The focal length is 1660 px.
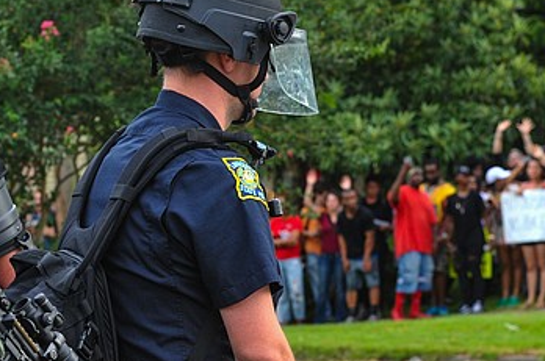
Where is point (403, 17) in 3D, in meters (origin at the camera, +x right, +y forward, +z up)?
(1.78, 23.06, 2.22)

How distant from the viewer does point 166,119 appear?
4.24m

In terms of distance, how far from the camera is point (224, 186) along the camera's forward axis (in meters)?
4.05

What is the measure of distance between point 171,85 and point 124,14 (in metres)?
6.59

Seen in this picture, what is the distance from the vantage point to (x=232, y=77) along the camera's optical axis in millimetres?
4312

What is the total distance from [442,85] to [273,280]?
19773 mm

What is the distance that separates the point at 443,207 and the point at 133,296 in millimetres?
17380

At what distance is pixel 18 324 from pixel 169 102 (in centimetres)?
90

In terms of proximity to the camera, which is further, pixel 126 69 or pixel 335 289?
pixel 335 289

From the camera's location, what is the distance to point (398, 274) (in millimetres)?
20758

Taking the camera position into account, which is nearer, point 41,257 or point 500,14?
point 41,257

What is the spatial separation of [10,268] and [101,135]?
21.5ft

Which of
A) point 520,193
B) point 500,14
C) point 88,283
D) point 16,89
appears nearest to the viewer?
point 88,283

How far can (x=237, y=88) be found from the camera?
170 inches

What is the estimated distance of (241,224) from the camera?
4.02m

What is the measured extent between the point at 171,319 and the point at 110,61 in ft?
22.2

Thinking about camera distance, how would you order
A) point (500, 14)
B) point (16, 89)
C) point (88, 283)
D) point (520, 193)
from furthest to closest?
point (500, 14) > point (520, 193) > point (16, 89) > point (88, 283)

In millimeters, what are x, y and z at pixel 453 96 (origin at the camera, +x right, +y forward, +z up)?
(2540, 23768, 1187)

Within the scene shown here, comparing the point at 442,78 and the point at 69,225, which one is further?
the point at 442,78

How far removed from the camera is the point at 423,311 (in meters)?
21.4

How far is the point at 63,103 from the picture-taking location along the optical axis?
34.8 feet

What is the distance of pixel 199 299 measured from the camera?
407 cm

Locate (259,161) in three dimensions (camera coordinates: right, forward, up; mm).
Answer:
(-35, 4387, 49)
